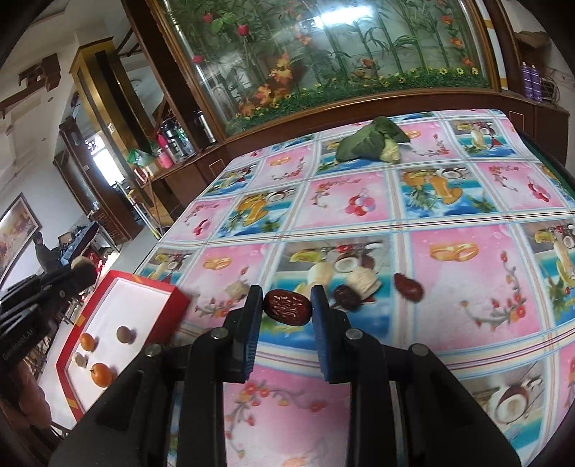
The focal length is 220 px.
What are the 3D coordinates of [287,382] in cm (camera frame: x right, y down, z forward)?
(0.2, 11.3, 14.6)

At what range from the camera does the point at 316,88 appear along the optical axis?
106.0 cm

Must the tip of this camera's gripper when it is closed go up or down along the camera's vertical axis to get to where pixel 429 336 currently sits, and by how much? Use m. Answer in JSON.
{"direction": "down", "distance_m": 0.038}

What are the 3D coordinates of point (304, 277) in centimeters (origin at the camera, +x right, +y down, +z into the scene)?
(2.0, 4.1, 22.3)

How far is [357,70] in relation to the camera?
90.4 centimetres

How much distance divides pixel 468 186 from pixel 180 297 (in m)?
0.403

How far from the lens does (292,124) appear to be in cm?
116.0

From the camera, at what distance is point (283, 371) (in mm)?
154

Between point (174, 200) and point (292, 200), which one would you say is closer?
point (292, 200)

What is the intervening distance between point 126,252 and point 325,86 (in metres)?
3.502

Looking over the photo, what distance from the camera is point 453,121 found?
0.309 metres

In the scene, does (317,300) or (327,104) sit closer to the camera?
(317,300)

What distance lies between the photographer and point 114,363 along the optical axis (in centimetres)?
20.2

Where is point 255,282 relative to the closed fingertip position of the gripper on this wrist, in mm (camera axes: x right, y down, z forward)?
(-34, 15, 117)

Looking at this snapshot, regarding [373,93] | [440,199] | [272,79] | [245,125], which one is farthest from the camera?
[245,125]

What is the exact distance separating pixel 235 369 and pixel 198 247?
32.2 cm

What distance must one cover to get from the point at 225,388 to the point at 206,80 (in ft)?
5.326

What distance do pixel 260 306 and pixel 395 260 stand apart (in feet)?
0.470

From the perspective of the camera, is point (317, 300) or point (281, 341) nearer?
point (317, 300)

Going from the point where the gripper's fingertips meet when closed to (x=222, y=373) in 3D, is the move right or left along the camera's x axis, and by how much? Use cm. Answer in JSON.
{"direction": "left", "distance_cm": 2.2}

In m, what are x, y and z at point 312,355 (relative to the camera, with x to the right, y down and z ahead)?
(0.022, 0.094, 0.157)

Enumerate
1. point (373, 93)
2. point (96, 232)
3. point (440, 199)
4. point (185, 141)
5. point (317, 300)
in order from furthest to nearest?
point (96, 232) → point (185, 141) → point (373, 93) → point (440, 199) → point (317, 300)

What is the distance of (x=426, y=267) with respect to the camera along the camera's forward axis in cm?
17.0

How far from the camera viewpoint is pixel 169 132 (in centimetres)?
153.6

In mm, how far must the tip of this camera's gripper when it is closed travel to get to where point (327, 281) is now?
89

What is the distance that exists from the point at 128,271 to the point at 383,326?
9.973 ft

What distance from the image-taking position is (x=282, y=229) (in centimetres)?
30.1
